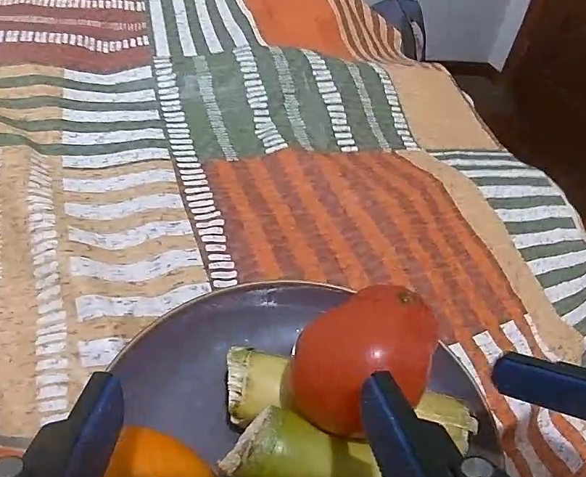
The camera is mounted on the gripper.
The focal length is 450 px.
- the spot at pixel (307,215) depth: 29 cm
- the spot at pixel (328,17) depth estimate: 47 cm
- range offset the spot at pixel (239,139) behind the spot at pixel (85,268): 12 cm
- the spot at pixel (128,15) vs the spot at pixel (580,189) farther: the spot at pixel (580,189)
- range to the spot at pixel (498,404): 21 cm
